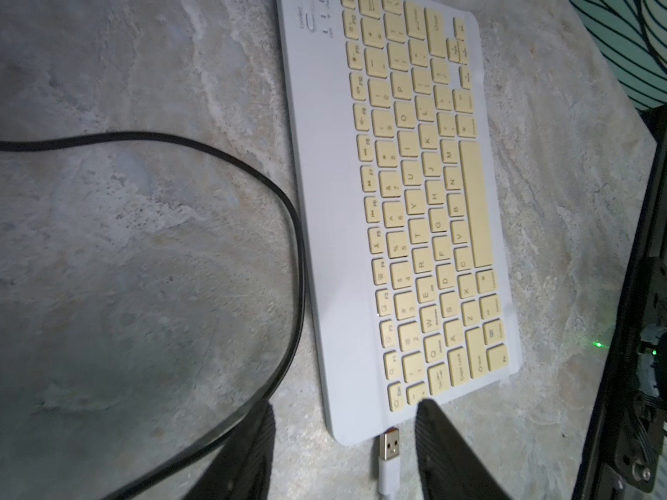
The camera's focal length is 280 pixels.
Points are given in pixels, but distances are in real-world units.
How distant is the spot at pixel (280, 198) from the spot at pixel (458, 23)? No need to be exact.
19 centimeters.
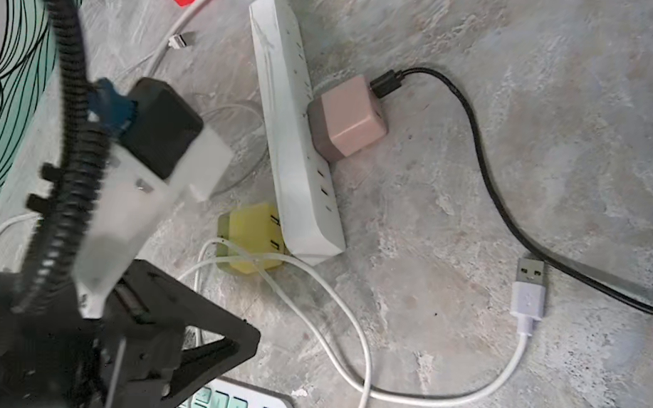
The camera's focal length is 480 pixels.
How distant is the spot at pixel (525, 367) from the spot at pixel (285, 395)? No need to be exact.
14 centimeters.
